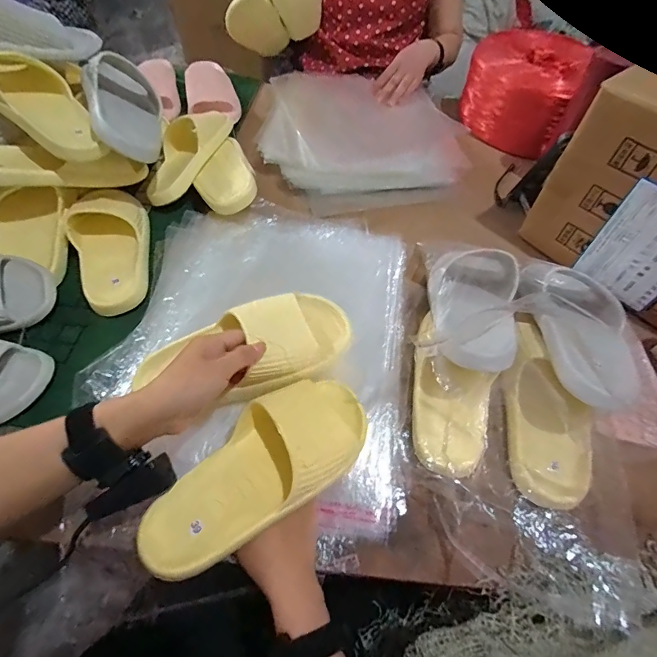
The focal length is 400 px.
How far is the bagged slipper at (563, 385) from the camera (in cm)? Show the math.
Opposite edges: (584, 274), (557, 510)
Physical size parallel to the image plane ~ 27.0 cm
Size in pixels = sqrt((584 - 557)**2 + (510 - 274)**2) = 238 px
Distance from the camera = focal length * physical size / size in pixels = 400 * 27.0 / 238 = 45.4 cm
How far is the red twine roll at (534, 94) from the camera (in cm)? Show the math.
Opposite edges: (545, 31), (488, 145)
Physical size parallel to the image plane ~ 26.4 cm
Size in pixels = sqrt((545 - 488)**2 + (145 - 31)**2) = 127 px
Distance from the camera = focal length * physical size / size in pixels = 400 * 26.4 / 127 = 83.1 cm
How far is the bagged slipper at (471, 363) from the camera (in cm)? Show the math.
Opposite edges: (468, 248), (460, 478)
Physical size parallel to the image plane ~ 26.7 cm
Size in pixels = sqrt((468 - 460)**2 + (478 - 248)**2) = 230 px
Distance from the camera = focal length * physical size / size in pixels = 400 * 26.7 / 230 = 46.4 cm
